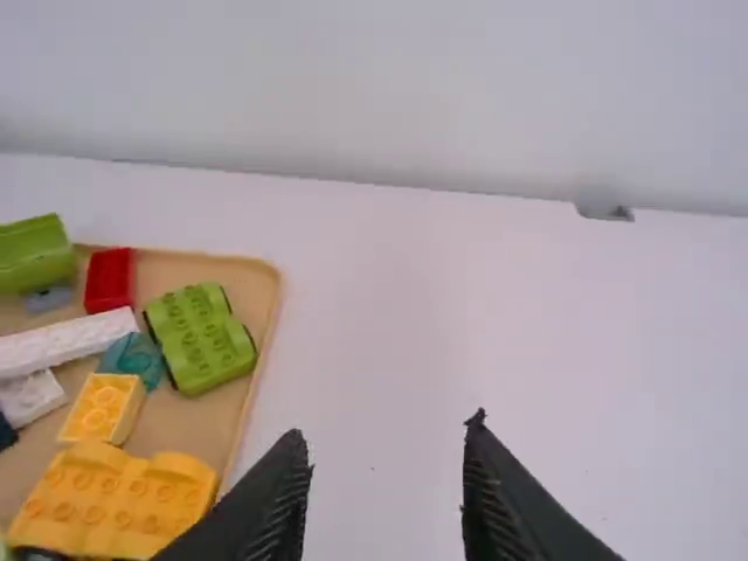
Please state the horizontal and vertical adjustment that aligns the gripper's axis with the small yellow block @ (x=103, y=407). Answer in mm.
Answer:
The in-plane displacement from the gripper axis to the small yellow block @ (x=103, y=407) amounts to 182 millimetres left and 127 millimetres down.
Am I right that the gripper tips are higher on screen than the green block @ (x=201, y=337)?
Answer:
No.
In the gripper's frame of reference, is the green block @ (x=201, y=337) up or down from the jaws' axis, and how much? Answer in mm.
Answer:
In the gripper's own frame, the vertical correction needed to align with the green block @ (x=201, y=337) is 112 millimetres down.
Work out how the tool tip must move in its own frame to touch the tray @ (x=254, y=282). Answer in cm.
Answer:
Using the gripper's own axes, the move from the fingertips to the tray @ (x=254, y=282) is 11.8 centimetres left, 10.6 centimetres down and 30.1 centimetres forward.
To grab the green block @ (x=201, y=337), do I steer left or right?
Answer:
Looks like left.
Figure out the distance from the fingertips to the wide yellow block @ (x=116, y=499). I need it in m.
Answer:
approx 0.232 metres
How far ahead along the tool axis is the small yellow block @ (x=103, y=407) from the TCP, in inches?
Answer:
Still 6.2 inches.
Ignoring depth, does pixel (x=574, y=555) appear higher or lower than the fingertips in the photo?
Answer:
In the photo, pixel (x=574, y=555) appears lower than the fingertips.
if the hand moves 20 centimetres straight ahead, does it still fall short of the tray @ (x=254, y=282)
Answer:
yes
